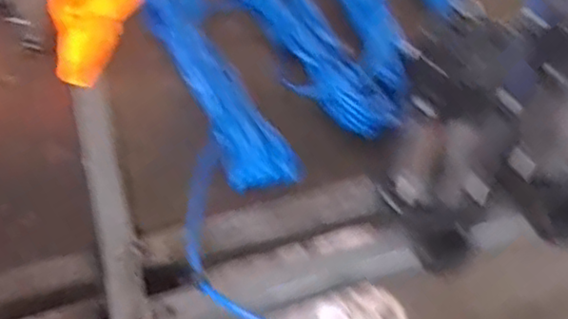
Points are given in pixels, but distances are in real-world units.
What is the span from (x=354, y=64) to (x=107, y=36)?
1.150ft

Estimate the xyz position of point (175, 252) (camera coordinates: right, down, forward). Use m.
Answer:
(-0.119, 0.102, 0.725)

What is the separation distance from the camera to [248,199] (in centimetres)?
75.3

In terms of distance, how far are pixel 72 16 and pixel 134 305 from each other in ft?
1.340

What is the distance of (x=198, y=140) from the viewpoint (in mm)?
805

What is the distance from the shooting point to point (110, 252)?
725 mm

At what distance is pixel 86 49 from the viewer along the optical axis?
0.883m

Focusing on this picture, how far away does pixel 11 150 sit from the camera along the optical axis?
82.8 centimetres

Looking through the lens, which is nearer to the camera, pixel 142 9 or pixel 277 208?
pixel 277 208

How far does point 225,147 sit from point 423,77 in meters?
0.266

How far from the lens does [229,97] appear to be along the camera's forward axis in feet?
2.674

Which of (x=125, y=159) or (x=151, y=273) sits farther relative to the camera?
(x=125, y=159)

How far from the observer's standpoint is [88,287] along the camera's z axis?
70.6 cm

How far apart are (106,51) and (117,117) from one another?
4.33 inches

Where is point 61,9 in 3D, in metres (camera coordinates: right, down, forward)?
(-0.289, -0.196, 0.848)

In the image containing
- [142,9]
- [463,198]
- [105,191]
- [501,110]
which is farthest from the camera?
[142,9]

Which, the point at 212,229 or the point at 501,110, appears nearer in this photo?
the point at 501,110

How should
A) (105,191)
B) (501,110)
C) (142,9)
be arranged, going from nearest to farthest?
(501,110), (105,191), (142,9)

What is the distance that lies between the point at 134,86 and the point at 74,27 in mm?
121

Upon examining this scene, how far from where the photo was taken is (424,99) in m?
0.611

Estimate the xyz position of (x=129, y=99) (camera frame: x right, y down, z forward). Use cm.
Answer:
(-20.1, -7.9, 85.7)

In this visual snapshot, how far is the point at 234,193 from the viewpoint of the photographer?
2.466 feet

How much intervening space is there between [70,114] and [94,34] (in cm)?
13.0
